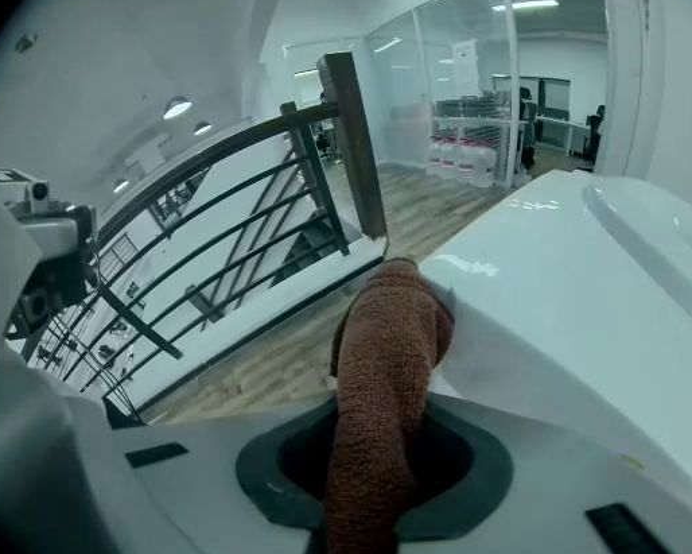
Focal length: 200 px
In this picture, how far from the camera is the brown cloth near 383,361? Answer in m.
Answer: 0.07 m
In this picture, how far from the camera is the spot at 461,212? Answer in m.
Answer: 1.66 m
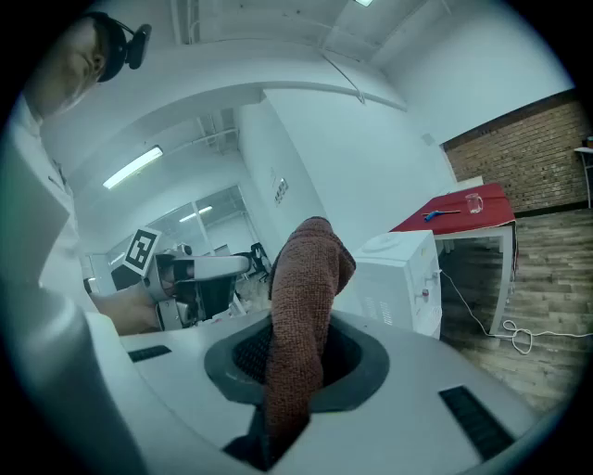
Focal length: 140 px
In this picture, how far from the camera is the spot at 280,200? Answer in m.
Answer: 1.48 m
In this picture, how far from the camera is the brown knitted cloth near 301,305? Answer in m.
Answer: 0.07 m
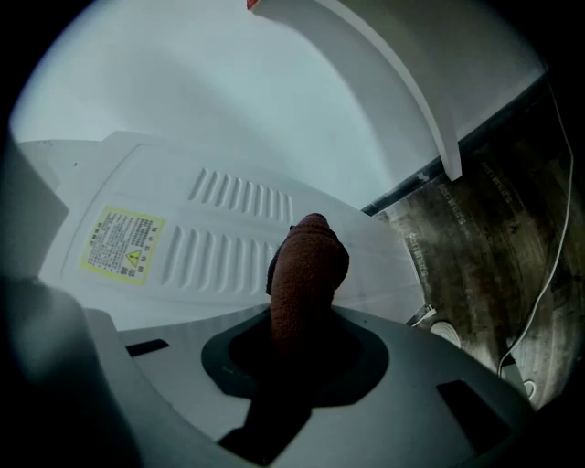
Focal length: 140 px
In this picture, how far from the camera is the brown cloth near 306,270? Answer in m.
Answer: 0.08 m
In this picture, how far from the camera is the spot at 357,164? Answer in m.
Answer: 0.37 m
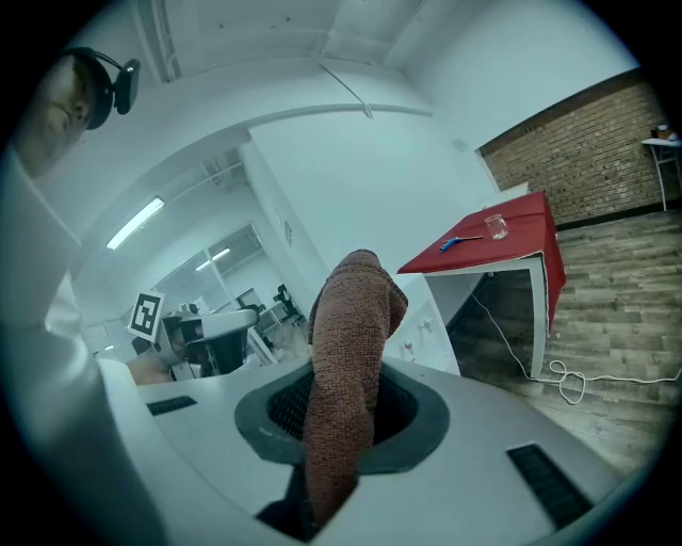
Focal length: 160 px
In this picture, how far from the camera is the spot at 215,239? Answer in m.
Answer: 2.25 m
In this picture, how far from the camera is the brown cloth near 346,351? Answer in m.
Answer: 0.07 m
